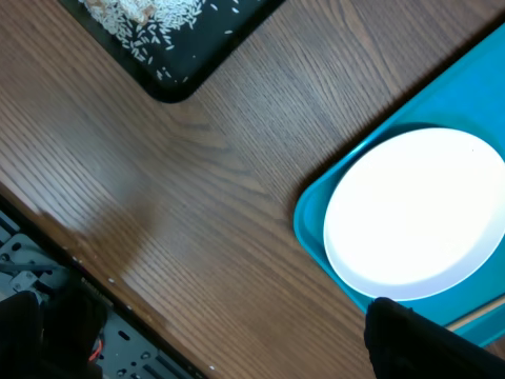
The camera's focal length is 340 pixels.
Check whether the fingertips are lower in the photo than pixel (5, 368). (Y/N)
N
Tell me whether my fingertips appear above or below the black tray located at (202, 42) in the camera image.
below
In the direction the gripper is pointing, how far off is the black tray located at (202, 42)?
9.9 inches
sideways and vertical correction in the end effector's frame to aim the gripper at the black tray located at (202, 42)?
left 0.1 inches; up 2.2 inches
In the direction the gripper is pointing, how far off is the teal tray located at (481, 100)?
10.1 inches
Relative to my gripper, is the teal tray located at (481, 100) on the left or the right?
right
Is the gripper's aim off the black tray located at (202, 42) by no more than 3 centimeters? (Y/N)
N
